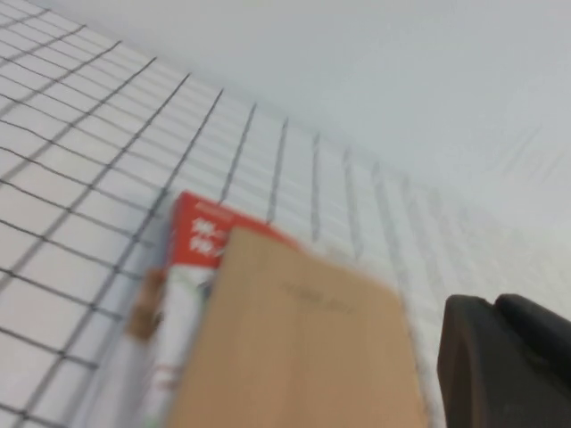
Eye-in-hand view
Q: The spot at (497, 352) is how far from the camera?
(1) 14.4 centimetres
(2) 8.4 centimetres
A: 2
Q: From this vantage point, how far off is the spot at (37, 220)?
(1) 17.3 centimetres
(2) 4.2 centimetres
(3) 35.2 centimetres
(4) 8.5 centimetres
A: 3
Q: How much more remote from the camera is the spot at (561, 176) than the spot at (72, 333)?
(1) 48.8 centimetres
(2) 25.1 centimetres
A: 1
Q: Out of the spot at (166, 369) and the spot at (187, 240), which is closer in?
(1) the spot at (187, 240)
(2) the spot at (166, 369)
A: 2
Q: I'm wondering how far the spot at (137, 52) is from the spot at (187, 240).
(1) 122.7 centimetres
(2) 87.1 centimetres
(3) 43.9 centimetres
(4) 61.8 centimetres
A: 3
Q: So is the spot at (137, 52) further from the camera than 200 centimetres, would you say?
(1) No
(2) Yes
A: 1
